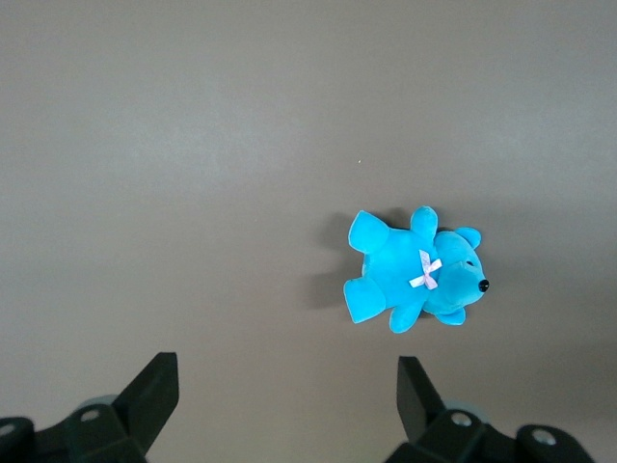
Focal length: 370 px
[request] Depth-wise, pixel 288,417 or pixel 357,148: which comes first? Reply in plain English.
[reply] Pixel 357,148 is closer.
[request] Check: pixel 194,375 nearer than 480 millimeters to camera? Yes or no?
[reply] no
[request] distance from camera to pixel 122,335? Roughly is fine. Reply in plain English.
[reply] Approximately 583 millimeters.
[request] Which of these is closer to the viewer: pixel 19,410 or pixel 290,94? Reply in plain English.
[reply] Pixel 290,94, by the look of it.
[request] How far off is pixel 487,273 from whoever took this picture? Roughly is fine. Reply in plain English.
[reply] 571 millimeters from the camera.
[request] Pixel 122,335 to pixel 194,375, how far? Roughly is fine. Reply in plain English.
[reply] It's about 129 millimeters.
